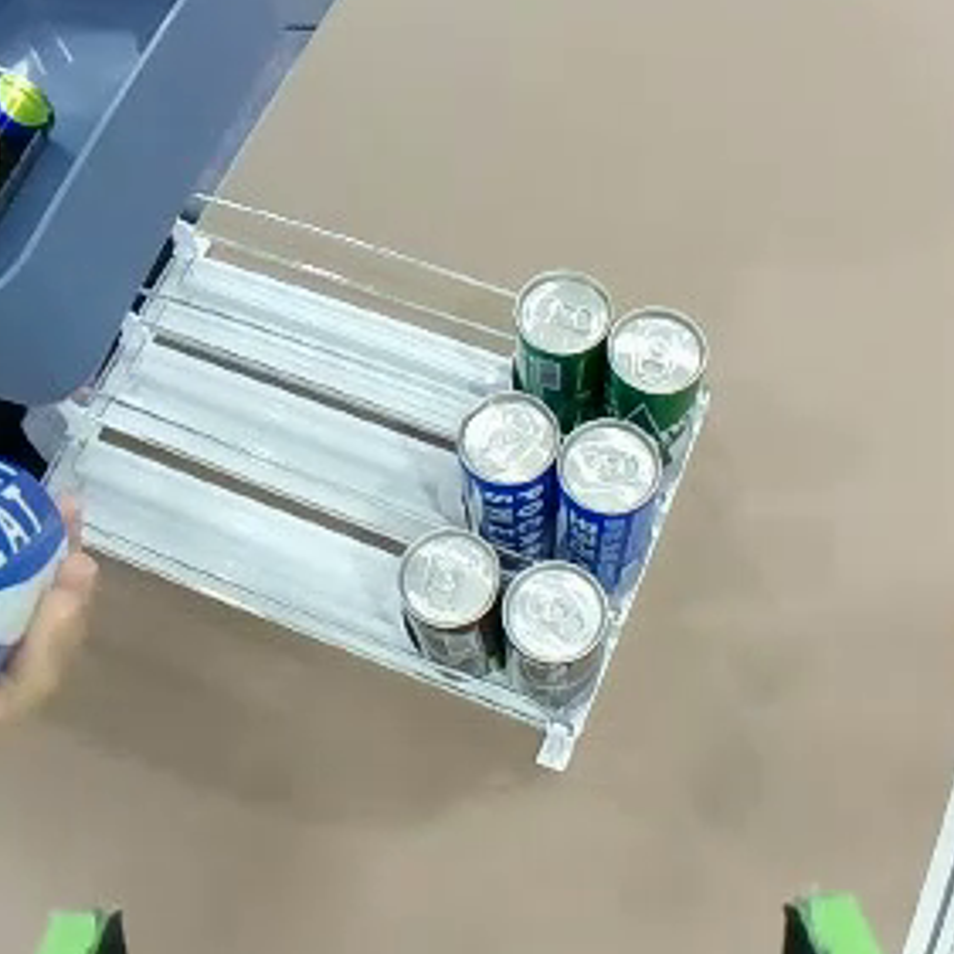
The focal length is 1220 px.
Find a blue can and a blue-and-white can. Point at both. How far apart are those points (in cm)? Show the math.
Blue can: at (510, 436), depth: about 60.5 cm
Blue-and-white can: at (609, 460), depth: about 59.5 cm
Difference across the image: about 4.9 cm
Depth difference = 60.5 - 59.5 = 1.0 cm
Total distance = sqrt(difference across the image^2 + depth difference^2) = sqrt(4.9^2 + 1.0^2) = 5.0 cm
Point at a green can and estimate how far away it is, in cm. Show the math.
Position in the image: (565, 314)
Edge pixels: (517, 351), (606, 351)
Size in pixels = 606 - 517 = 89 px
True size: about 4.6 cm
Distance = focal length * true size / size in pixels = 1220 * 4.6 / 89 = 63.1 cm
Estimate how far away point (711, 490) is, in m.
0.74
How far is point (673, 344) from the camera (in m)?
0.62
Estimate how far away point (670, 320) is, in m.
0.62
